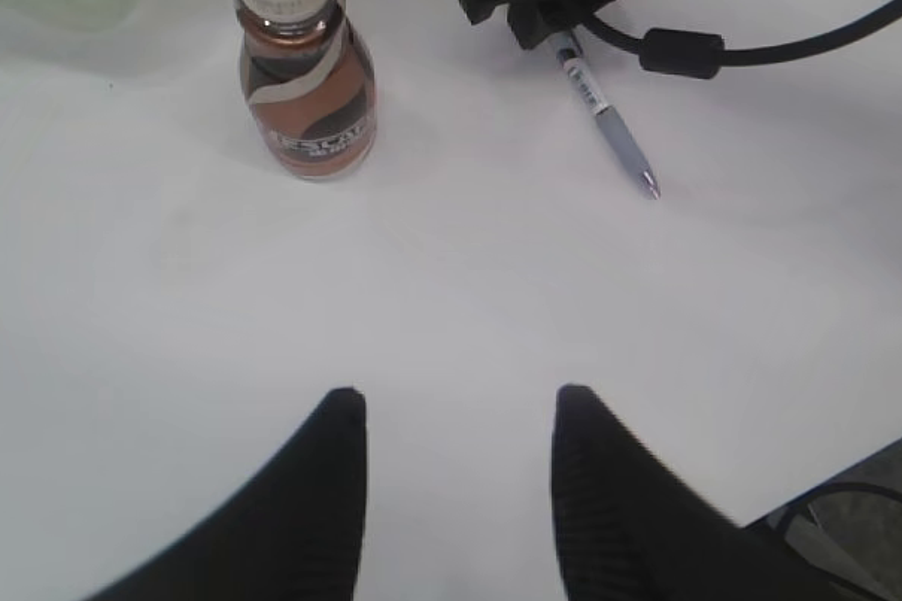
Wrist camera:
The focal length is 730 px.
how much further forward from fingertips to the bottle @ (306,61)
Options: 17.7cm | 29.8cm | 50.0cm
17.7cm
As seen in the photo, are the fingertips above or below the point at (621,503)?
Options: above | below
above
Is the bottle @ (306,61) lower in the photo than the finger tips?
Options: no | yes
no
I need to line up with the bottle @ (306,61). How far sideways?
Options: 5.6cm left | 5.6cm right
5.6cm left
